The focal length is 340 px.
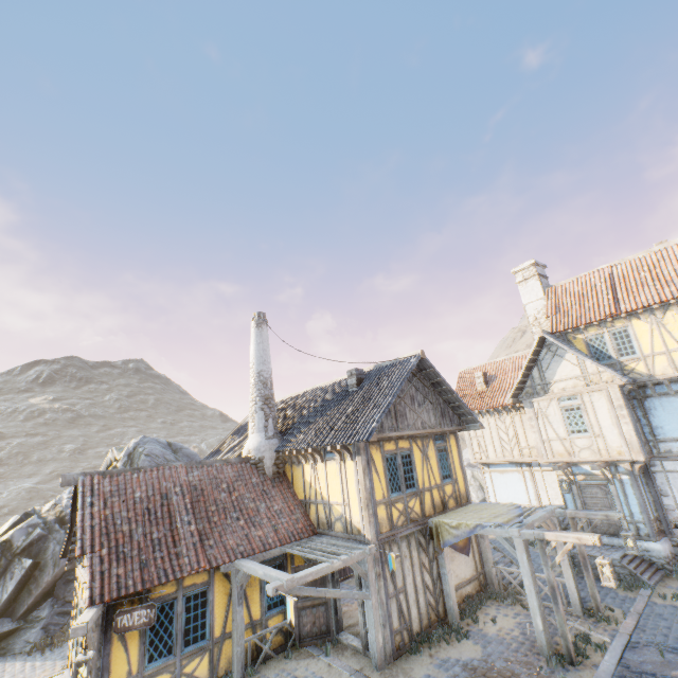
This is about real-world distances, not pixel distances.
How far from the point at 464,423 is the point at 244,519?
9.51 m

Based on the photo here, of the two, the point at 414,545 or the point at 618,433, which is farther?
the point at 618,433

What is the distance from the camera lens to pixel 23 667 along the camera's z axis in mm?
11141

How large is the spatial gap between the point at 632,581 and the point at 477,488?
37918 mm

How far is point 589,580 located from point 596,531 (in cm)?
530

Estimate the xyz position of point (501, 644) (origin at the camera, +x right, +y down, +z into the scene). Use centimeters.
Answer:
(458, 861, 955)

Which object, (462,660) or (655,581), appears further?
(655,581)

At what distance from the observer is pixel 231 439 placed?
763 inches

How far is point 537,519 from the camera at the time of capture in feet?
34.2

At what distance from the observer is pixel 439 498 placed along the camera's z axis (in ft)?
41.2

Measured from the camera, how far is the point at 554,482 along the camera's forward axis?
17.4 metres

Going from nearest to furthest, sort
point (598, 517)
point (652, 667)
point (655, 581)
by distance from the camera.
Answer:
point (652, 667)
point (598, 517)
point (655, 581)

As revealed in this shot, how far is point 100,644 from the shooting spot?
798cm

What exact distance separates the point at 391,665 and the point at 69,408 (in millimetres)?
92593

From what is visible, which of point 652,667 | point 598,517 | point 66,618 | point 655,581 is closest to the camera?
point 652,667

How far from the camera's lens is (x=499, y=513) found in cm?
1120

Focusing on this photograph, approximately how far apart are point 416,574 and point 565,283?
16.3 metres

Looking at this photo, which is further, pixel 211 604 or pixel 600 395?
pixel 600 395

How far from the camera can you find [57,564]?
45.5ft

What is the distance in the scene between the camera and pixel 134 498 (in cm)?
1027

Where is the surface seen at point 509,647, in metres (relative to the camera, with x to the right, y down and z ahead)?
(4.70, 8.54, 9.38)

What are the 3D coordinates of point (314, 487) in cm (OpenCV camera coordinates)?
(-91, 544, 1240)

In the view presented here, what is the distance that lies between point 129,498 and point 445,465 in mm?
10989
